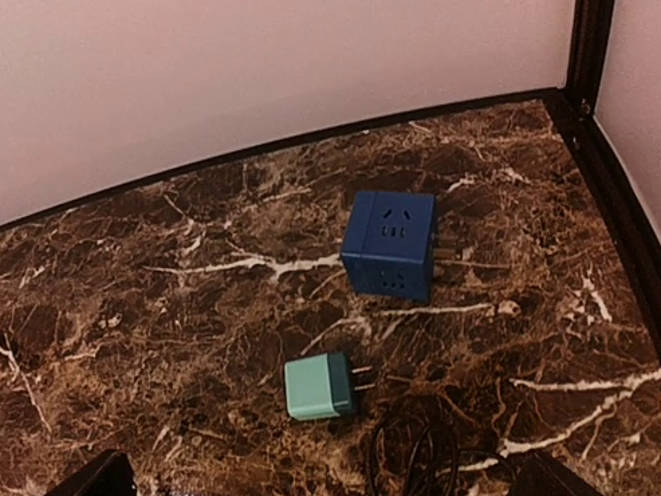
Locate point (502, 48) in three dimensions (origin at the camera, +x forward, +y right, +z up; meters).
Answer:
(0.422, 0.177, 0.205)

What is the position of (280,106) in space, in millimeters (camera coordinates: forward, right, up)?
(470, -52, 150)

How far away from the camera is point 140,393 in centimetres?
35.5

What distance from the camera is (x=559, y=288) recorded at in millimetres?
320

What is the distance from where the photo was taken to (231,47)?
0.407 metres

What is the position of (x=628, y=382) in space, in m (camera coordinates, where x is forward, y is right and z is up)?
(0.269, 0.210, -0.094)

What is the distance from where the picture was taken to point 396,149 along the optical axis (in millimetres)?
433

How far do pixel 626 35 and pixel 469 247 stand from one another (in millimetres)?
265

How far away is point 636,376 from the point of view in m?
0.269

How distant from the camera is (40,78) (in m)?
0.398

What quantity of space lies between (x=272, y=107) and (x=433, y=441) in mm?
360

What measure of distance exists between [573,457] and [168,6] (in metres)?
0.485

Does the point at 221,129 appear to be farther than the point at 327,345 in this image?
Yes

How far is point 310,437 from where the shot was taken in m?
0.306

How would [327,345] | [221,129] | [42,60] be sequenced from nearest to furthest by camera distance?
[327,345] → [42,60] → [221,129]

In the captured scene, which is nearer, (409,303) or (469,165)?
(409,303)

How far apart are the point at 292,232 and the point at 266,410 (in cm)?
15.9

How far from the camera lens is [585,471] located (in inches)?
9.71

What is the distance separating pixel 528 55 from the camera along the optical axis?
0.428m

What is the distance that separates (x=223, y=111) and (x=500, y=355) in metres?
0.363

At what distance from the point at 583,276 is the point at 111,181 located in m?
0.530

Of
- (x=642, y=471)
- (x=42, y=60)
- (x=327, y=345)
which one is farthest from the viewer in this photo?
(x=42, y=60)

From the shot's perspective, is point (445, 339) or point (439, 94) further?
point (439, 94)
